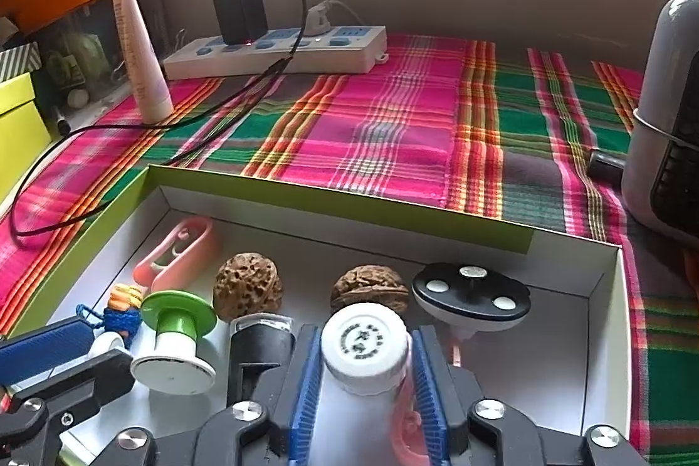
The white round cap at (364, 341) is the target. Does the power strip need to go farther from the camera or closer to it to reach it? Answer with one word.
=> closer
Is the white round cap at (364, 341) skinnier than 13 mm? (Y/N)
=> N
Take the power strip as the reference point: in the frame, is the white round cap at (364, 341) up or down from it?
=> down
